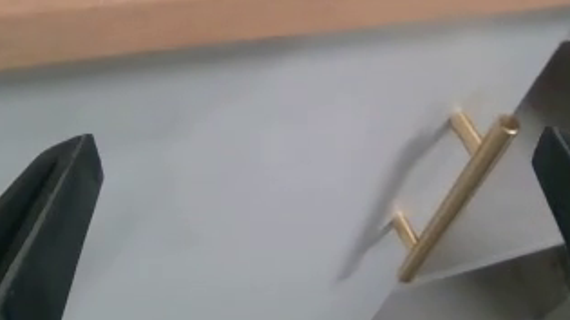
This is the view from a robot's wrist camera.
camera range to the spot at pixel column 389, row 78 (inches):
10.0
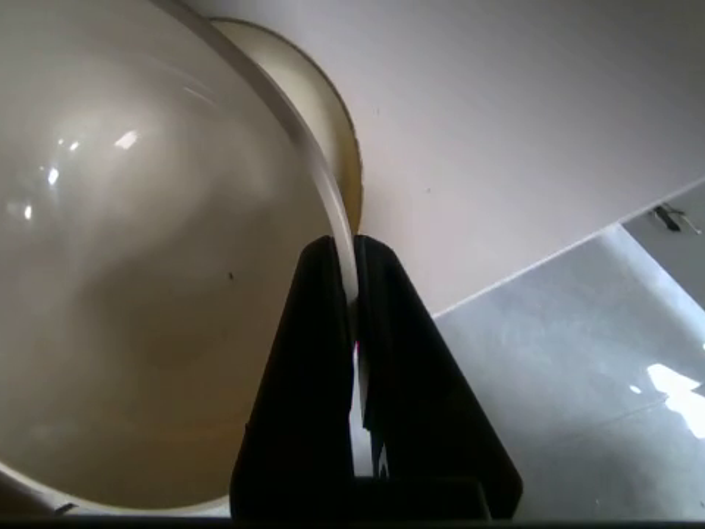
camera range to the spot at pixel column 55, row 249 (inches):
6.6
